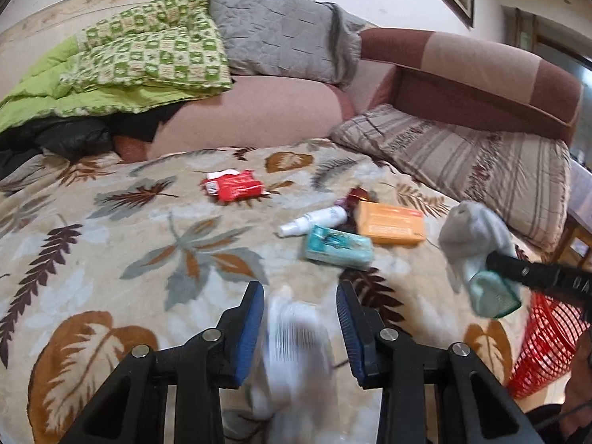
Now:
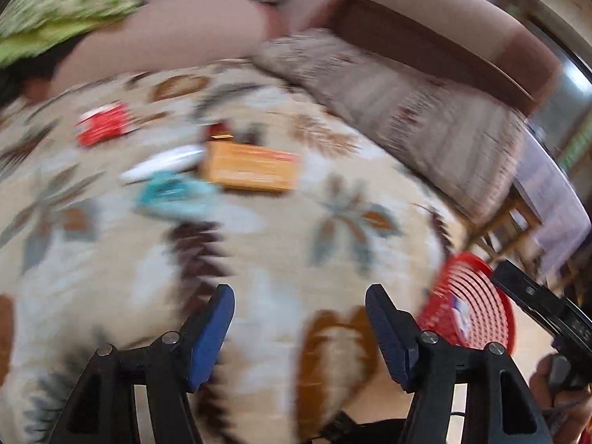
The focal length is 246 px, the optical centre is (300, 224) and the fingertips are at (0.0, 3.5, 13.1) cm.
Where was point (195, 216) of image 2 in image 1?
[363, 260]
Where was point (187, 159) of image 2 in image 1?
[337, 218]
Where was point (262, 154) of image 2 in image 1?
[400, 212]
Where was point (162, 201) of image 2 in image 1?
[330, 249]
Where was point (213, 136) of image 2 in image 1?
[360, 198]
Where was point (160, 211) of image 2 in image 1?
[328, 258]
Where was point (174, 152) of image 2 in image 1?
[324, 212]
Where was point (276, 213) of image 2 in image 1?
[417, 259]
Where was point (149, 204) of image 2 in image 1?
[319, 252]
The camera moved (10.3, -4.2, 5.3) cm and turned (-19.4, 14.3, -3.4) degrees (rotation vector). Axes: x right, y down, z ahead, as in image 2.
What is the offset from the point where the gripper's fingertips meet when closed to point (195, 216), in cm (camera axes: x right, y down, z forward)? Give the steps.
Match in image 1: (363, 260)
Lens distortion: too large to triangulate
Depth ≈ 21.8 cm
Right of the camera ≈ -10.0 cm
Down from the camera ≈ -0.8 cm
Offset = (right, down, depth) − fingertips = (-10.0, -0.8, 21.8) − (0.0, 3.5, 13.1) = (-10.0, -4.3, 8.7) cm
Would the fingertips close on that exact spot? no
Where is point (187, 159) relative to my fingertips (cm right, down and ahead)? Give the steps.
Match in image 1: (337, 218)
Lens distortion: too large to triangulate
Depth ≈ 25.8 cm
Right of the camera ≈ -13.2 cm
Down from the camera ≈ -7.6 cm
Offset = (right, down, depth) − fingertips = (-13.2, -7.6, 25.8) − (0.0, 3.5, 13.1) = (-13.2, -11.1, 12.7) cm
Would the fingertips close on that exact spot? no
